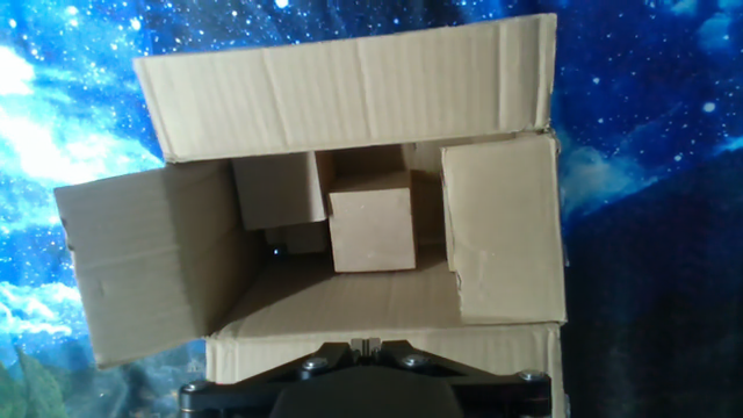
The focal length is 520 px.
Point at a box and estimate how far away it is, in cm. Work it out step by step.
Pixel: (424, 91)
Edge pixels: (66, 232), (558, 215)
Apparent size = √((558 − 66)² + (232 − 215)²) = 492 px
Physical size ≈ 24.9 cm
Depth = focal length × physical size / apparent size = 520 × 24.9 / 492 = 26.3 cm
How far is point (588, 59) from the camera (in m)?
0.378
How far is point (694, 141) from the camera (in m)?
0.387
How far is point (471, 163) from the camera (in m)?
0.269
